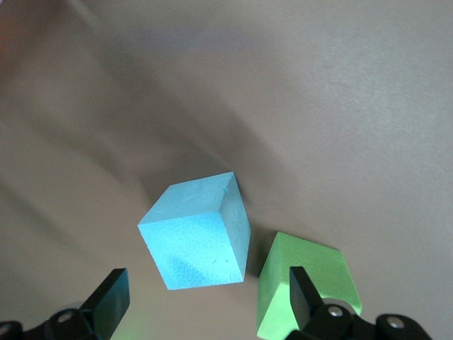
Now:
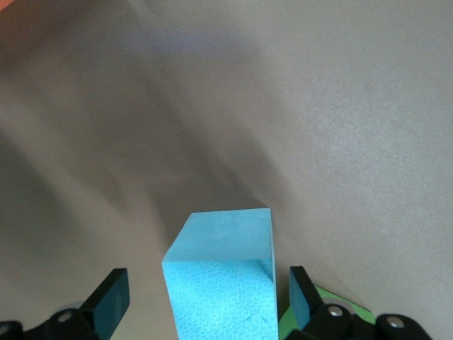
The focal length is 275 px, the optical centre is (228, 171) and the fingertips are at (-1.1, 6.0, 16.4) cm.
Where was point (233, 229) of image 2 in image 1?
[198, 193]
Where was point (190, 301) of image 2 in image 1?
[166, 253]
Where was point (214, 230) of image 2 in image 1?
[183, 195]
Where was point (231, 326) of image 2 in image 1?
[203, 270]
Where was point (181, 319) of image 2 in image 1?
[164, 268]
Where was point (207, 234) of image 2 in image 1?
[177, 199]
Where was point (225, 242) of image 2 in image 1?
[189, 203]
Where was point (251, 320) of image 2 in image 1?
[217, 262]
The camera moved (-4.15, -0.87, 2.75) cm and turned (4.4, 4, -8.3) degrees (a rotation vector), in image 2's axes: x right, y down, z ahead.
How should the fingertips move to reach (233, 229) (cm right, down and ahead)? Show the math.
Same point in image 1: (198, 193)
Lens distortion: small
Without the rotation = (198, 193) rotated by (-4.4, -4, 8.3) degrees = (174, 209)
Shift in x = 174 − 233 = -59 px
Pixels from centre = 174 − 228 = -54 px
Depth = (focal length × move right − pixels from centre × move ahead) ÷ shift = (275 × (-4.15) − (-54) × 2.75) ÷ (-59) = (-1141.25 − (-148.5)) ÷ (-59) = -992.75 ÷ (-59) = 16.8 cm
Right of the camera = (x − centre x) × depth ÷ focal length = (233 − 228) × 16.8 ÷ 275 = 0.3 cm
Down from the camera = (y − centre y) × depth ÷ focal length = (229 − 171) × 16.8 ÷ 275 = 3.5 cm
Offset = (right, down, depth) − fingertips = (0.3, 3.5, 16.8) − (-1.1, 6.0, 16.4) = (1.4, -2.5, 0.4) cm
If I closed now, would that point be between the fingertips? no
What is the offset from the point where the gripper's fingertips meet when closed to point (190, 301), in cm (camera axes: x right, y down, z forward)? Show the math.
Same point in image 1: (166, 253)
Lens distortion: small
Without the rotation = (166, 253) rotated by (-4.4, -4, 8.3) degrees = (130, 267)
Shift in x = 130 − 190 = -60 px
Pixels from centre = 130 − 228 = -98 px
Depth = (focal length × move right − pixels from centre × move ahead) ÷ shift = (275 × (-4.15) − (-98) × 2.75) ÷ (-60) = (-1141.25 − (-269.5)) ÷ (-60) = -871.75 ÷ (-60) = 14.5 cm
Right of the camera = (x − centre x) × depth ÷ focal length = (190 − 228) × 14.5 ÷ 275 = -2.0 cm
Down from the camera = (y − centre y) × depth ÷ focal length = (301 − 171) × 14.5 ÷ 275 = 6.9 cm
Offset = (right, down, depth) − fingertips = (-2.0, 6.9, 14.5) − (-1.1, 6.0, 16.4) = (-0.9, 0.9, -1.9) cm
If I closed now, would that point be between the fingertips? yes
